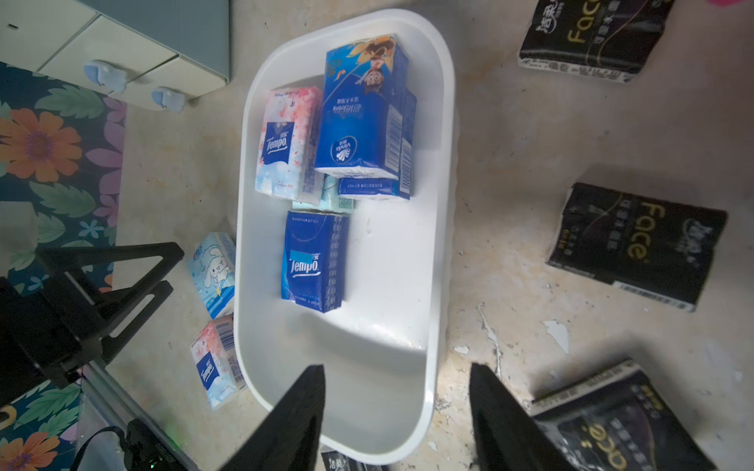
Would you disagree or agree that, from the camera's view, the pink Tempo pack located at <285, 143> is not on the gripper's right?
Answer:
Agree.
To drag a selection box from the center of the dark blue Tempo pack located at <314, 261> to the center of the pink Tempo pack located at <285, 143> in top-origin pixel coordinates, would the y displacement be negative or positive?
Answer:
Negative.
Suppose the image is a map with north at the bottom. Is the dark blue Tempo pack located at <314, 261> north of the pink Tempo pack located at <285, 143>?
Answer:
Yes.
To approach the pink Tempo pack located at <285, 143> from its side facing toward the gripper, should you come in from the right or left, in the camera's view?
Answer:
Right.
